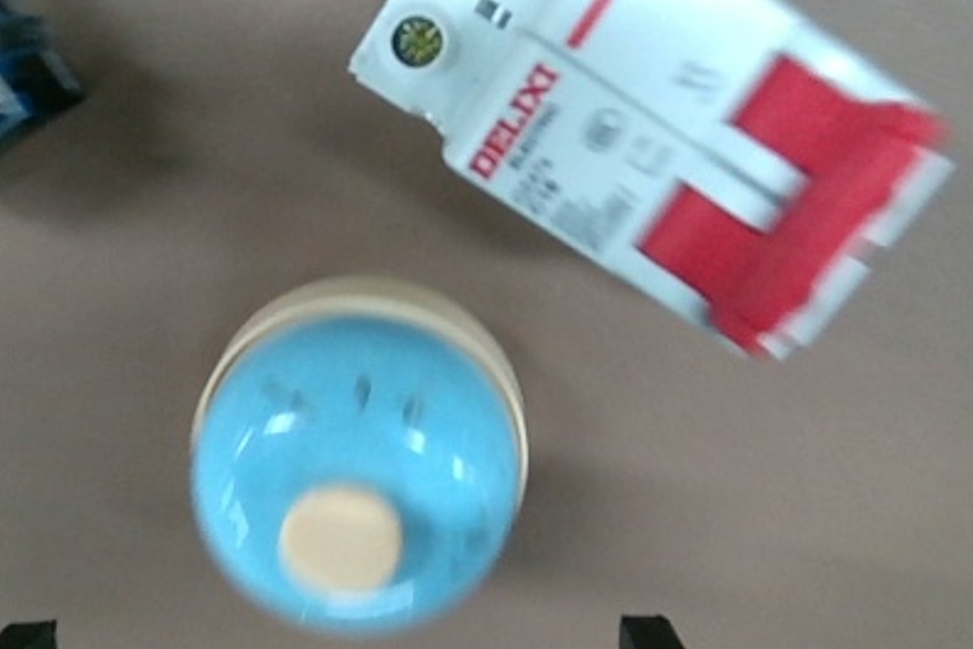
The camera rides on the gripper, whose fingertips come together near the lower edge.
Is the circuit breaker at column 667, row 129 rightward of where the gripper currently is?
Yes
